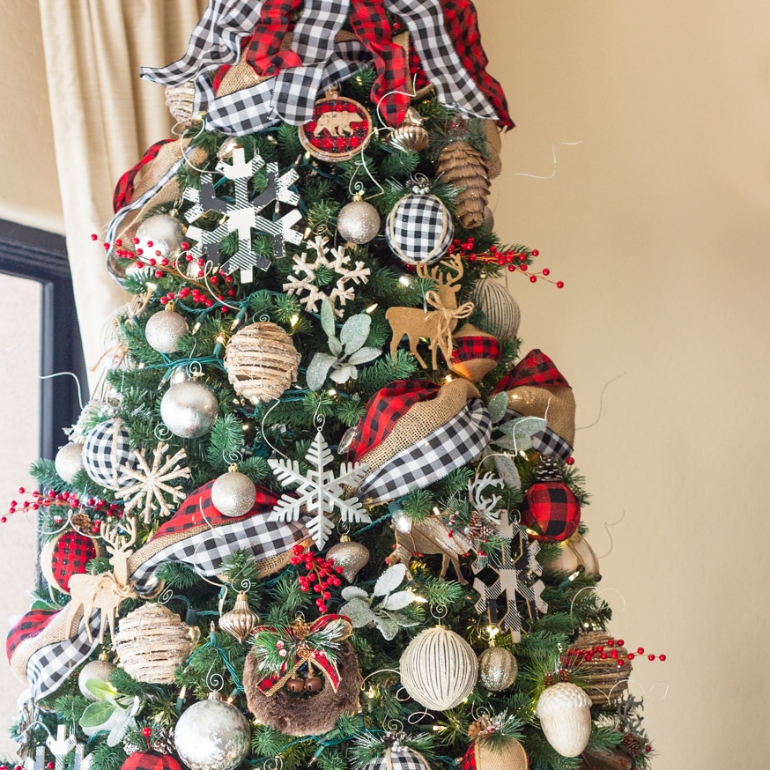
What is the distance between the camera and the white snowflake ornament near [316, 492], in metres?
1.93
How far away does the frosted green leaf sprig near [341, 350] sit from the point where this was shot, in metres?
2.01
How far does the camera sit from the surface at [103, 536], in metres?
2.04
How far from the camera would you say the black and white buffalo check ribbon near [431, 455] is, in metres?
1.91
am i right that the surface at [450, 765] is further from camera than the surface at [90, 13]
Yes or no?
no
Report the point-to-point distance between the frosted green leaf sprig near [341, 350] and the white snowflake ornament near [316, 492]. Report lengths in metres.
0.20
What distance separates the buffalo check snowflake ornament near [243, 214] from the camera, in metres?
2.04
